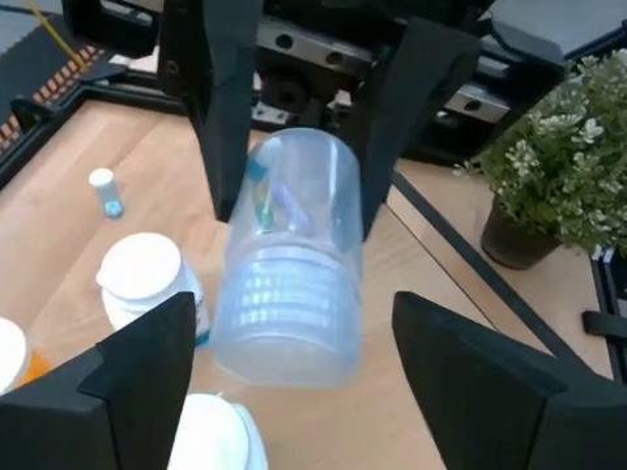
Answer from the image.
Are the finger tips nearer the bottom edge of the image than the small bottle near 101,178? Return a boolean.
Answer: True
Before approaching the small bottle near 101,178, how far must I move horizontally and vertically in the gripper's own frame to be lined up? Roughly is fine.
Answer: Left by 19 cm and down by 4 cm
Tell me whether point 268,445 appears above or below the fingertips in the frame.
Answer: Below
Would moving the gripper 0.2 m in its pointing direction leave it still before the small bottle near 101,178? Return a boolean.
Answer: True
